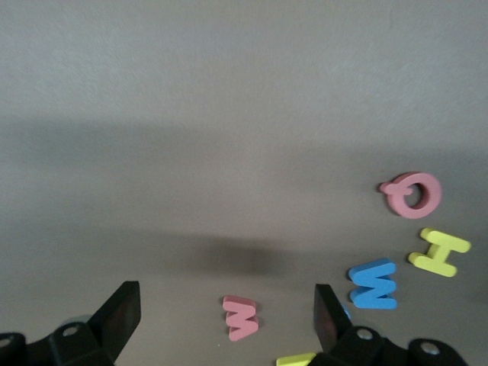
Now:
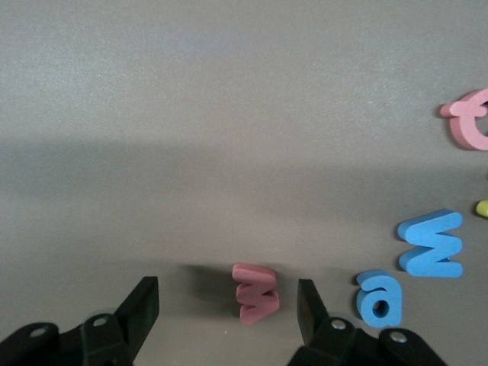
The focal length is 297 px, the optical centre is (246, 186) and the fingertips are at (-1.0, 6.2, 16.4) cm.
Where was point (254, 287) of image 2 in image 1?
[239, 315]
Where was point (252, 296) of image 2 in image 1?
[238, 321]
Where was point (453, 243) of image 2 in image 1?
[389, 285]
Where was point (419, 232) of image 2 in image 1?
[364, 276]
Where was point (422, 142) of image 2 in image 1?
[366, 209]
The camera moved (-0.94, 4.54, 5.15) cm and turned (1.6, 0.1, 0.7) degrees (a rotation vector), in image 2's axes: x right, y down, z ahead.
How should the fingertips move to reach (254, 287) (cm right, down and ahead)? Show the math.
Match in image 1: (239, 315)
Lens distortion: small
Without the rotation = (239, 315) rotated by (-1.6, -0.1, -0.7) degrees = (240, 325)
Disparity in y = 325 - 287 = 38 px
Pixels from centre = 325 - 186 = 139 px
Depth = (focal length × move down - pixels from centre × move ahead) / disparity = (297 × 4.54 - 139 × 5.15) / 38 = (1348.38 - 715.85) / 38 = 632.53 / 38 = 16.6 cm
Right of the camera = (x - centre x) × depth / focal length = (254 - 246) × 16.6 / 297 = 0.4 cm
Down from the camera = (y - centre y) × depth / focal length = (287 - 186) × 16.6 / 297 = 5.6 cm
From the fingertips = (right, down, depth) - fingertips = (0.4, 5.6, 16.6) - (-1.0, 6.2, 16.4) = (1.4, -0.6, 0.2) cm
Is that point where the fingertips would close? yes
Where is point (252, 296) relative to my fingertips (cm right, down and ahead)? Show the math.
Match in image 1: (238, 321)
Lens distortion: small
Without the rotation = (238, 321) rotated by (-1.6, -0.1, -0.7) degrees = (239, 331)
Disparity in y = 331 - 296 = 35 px
Pixels from centre = 331 - 186 = 145 px
Depth = (focal length × move down - pixels from centre × move ahead) / disparity = (297 × 4.54 - 145 × 5.15) / 35 = (1348.38 - 746.75) / 35 = 601.63 / 35 = 17.2 cm
Right of the camera = (x - centre x) × depth / focal length = (252 - 246) × 17.2 / 297 = 0.3 cm
Down from the camera = (y - centre y) × depth / focal length = (296 - 186) × 17.2 / 297 = 6.4 cm
From the fingertips = (right, down, depth) - fingertips = (0.3, 6.4, 17.2) - (-1.0, 6.2, 16.4) = (1.3, 0.2, 0.8) cm
Is that point where the fingertips would close? maybe
